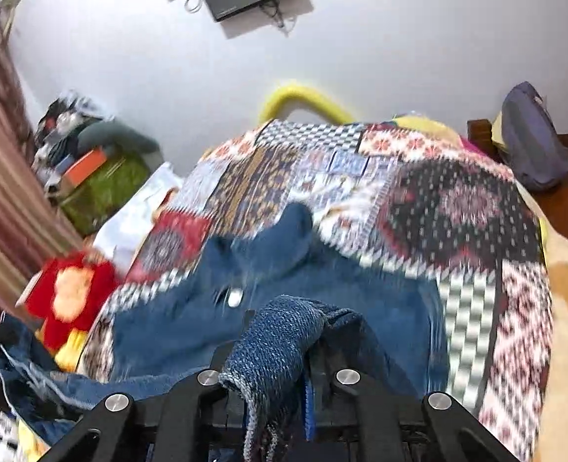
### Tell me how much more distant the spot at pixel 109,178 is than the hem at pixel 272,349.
1.412 m

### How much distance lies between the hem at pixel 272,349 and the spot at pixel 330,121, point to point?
1.452 m

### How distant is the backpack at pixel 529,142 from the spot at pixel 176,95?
1.746 m

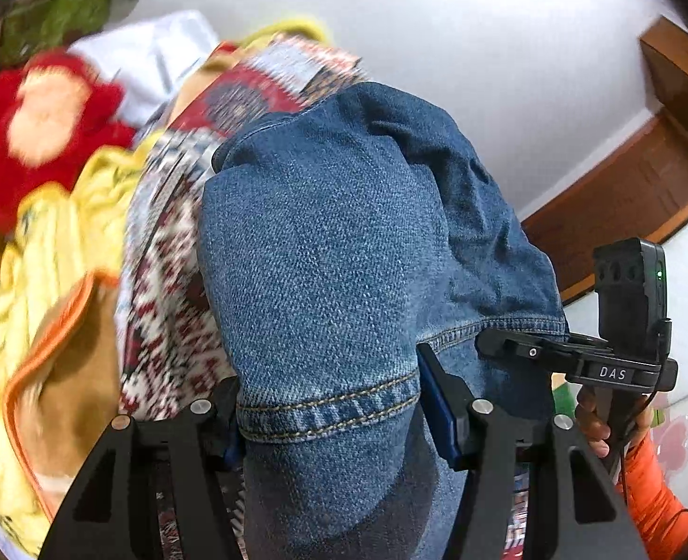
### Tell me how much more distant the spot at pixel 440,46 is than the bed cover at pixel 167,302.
0.808 m

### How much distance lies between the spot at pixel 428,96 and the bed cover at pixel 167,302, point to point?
1.602 m

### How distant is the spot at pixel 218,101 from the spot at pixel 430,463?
0.470 m

